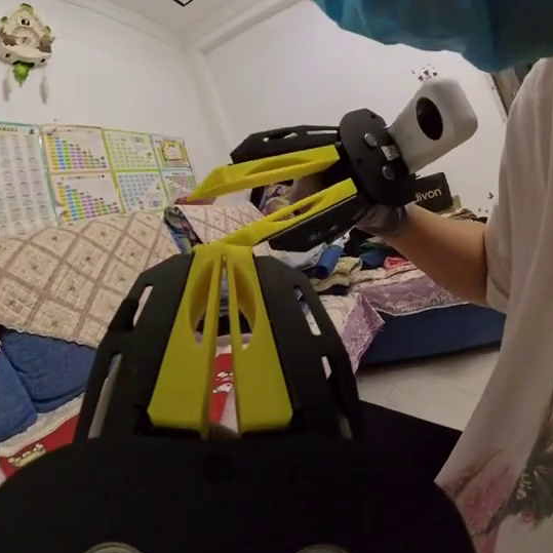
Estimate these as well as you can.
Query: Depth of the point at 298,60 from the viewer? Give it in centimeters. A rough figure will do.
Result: ~240 cm.
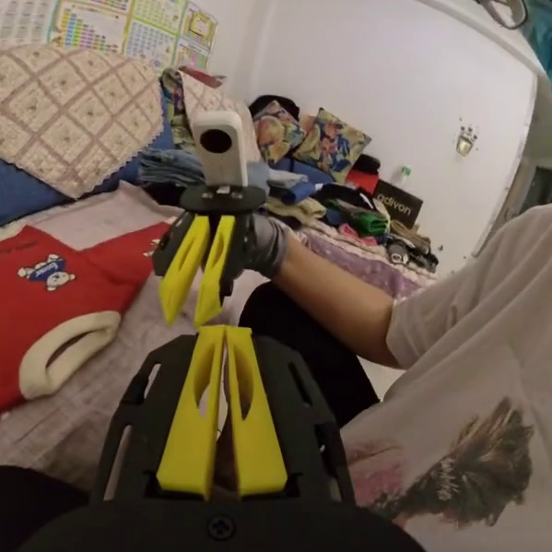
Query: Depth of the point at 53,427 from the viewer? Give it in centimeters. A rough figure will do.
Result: ~21 cm.
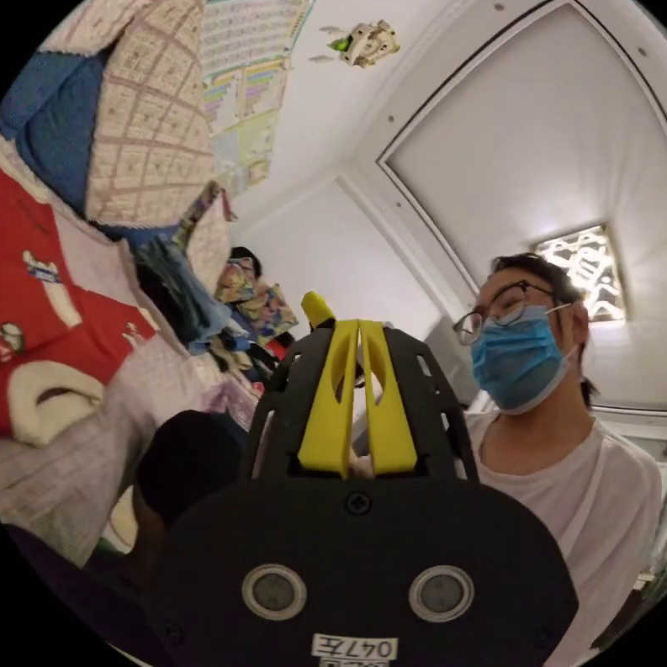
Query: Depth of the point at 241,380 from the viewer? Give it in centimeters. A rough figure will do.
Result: ~144 cm.
